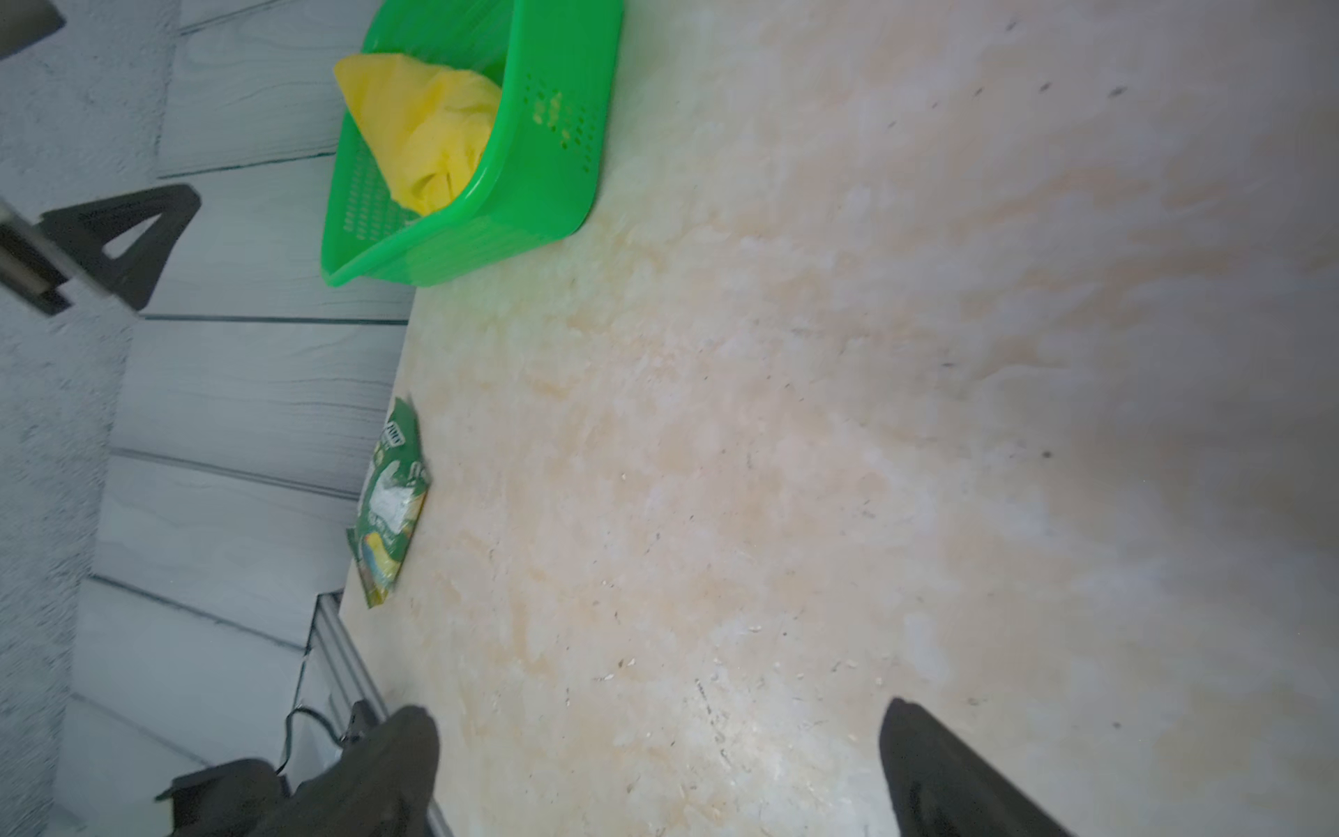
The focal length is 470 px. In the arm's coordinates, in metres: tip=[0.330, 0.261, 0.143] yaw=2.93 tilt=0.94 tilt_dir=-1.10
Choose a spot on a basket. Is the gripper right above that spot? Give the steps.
Basket: pixel (551, 145)
Spot straight below the gripper: (885, 628)
Offset right in the image: about -0.166 m
Offset up in the image: about 0.269 m
Image right, in the arm's axes = (cos(yaw), sin(yaw)) = (cos(2.93), sin(2.93)) = (-0.978, 0.210)
Image up, in the arm's axes = (-sin(yaw), cos(yaw)) = (-0.210, -0.978)
Move = offset right * image right + offset up * image up = -0.166 * (-0.978, 0.210) + 0.269 * (-0.210, -0.978) = (0.106, -0.298) m
Target = tip + move = (0.330, 0.261) + (0.106, -0.298) = (0.436, -0.037) m
Distance to move = sqrt(0.106^2 + (-0.298)^2) = 0.316 m
Lined up (within 0.02 m)? 0.316 >= 0.02, so no
